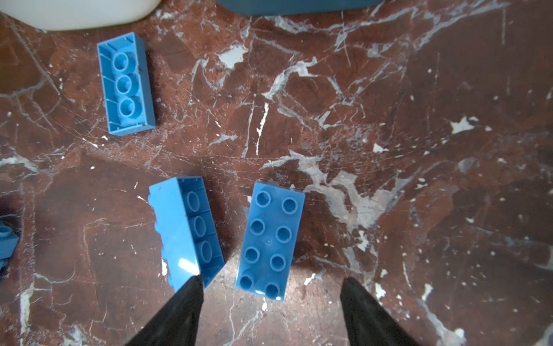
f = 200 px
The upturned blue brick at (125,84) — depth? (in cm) 14.9 cm
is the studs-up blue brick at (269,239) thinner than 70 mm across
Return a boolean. true
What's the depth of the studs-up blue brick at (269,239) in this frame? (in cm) 11.9 cm
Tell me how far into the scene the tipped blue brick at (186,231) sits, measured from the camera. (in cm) 11.4 cm
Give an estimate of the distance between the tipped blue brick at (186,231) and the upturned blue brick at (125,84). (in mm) 120 mm
